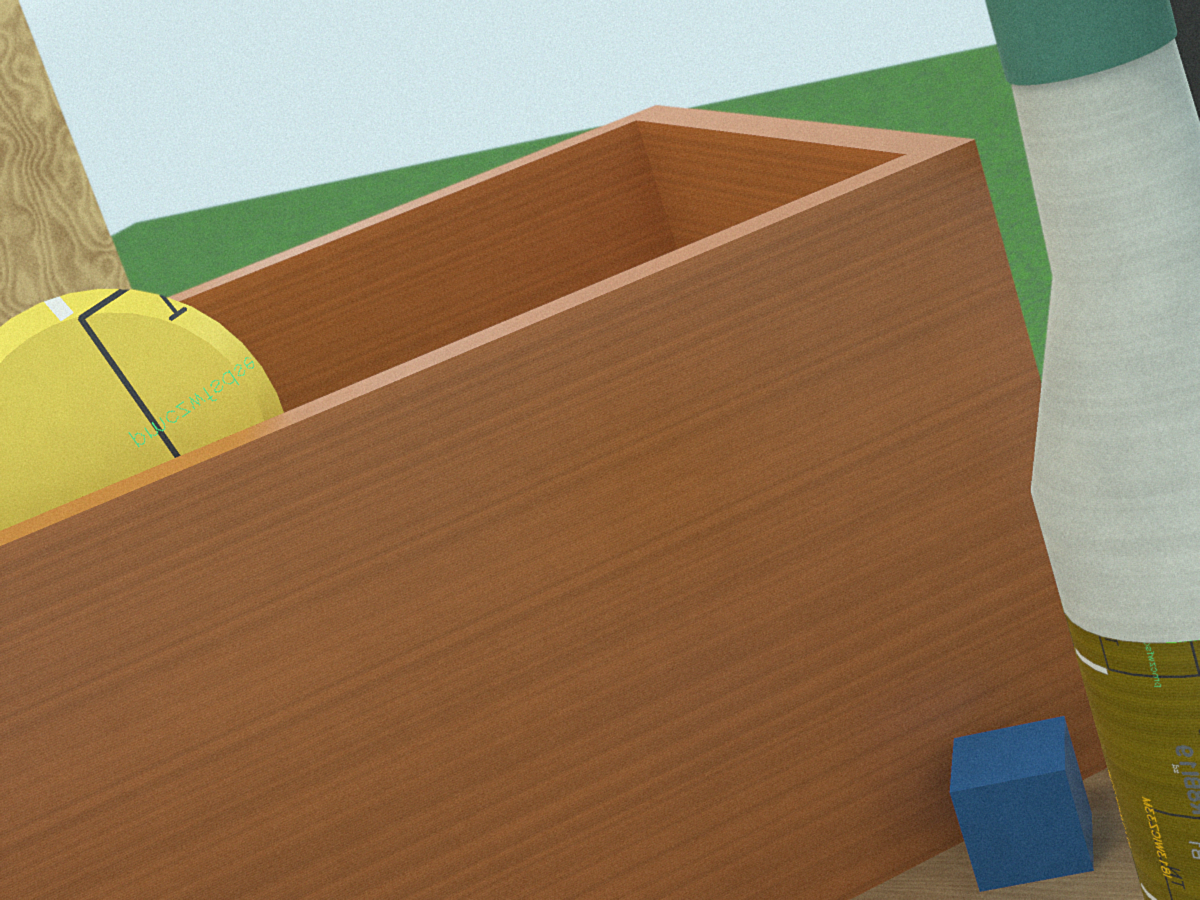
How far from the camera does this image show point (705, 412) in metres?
0.569

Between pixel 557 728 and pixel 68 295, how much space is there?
0.153 meters

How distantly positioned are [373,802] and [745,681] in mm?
96

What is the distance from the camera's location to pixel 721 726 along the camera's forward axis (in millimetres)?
585

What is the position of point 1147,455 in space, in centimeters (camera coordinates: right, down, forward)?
(9.4, 0.1, 41.4)

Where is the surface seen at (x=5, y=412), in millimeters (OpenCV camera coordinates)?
(-136, -9, 549)

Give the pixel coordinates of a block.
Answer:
(1022, 804)

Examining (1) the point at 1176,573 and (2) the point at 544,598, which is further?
(2) the point at 544,598

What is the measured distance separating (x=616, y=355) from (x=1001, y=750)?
140 millimetres

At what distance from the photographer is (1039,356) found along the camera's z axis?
10.449 feet

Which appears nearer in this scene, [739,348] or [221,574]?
[221,574]

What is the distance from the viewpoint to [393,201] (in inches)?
226.80

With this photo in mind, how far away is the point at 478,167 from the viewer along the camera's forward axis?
5.830m

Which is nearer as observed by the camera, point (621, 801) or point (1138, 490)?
point (1138, 490)

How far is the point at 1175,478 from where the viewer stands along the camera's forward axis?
41.3 centimetres

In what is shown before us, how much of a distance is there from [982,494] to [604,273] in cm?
19.3

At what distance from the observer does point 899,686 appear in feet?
1.974

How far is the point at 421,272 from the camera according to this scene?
2.407 ft
